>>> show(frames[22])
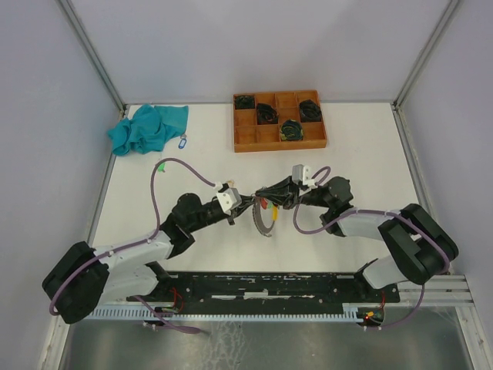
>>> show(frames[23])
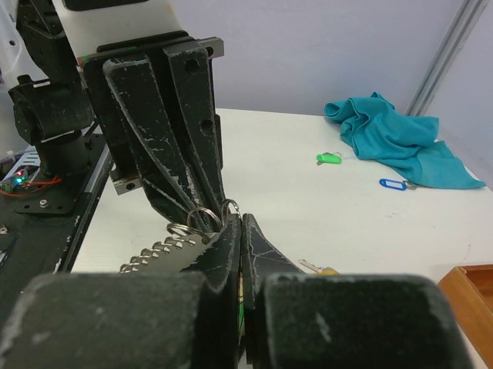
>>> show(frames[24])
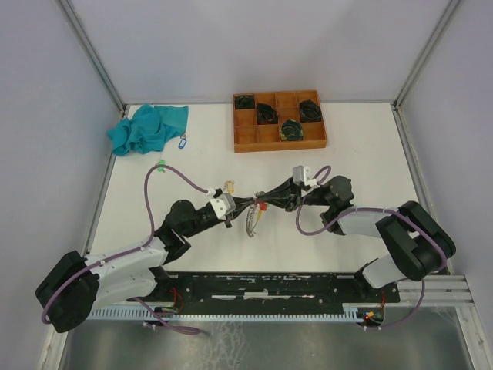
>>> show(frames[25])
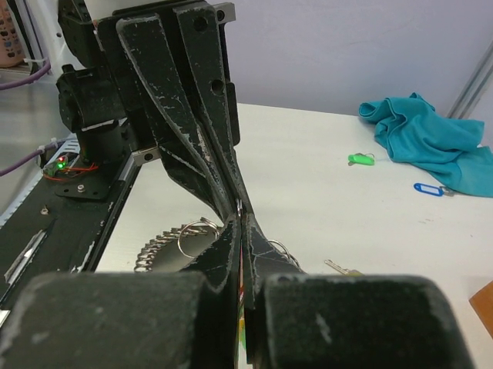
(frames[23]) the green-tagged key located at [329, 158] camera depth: 22.8 inches
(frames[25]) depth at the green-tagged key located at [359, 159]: 22.0 inches
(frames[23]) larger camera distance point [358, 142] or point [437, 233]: point [358, 142]
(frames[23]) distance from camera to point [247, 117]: 26.2 inches
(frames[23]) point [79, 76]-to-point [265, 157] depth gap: 12.0 inches
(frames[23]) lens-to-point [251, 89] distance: 28.4 inches
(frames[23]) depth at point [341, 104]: 27.1 inches
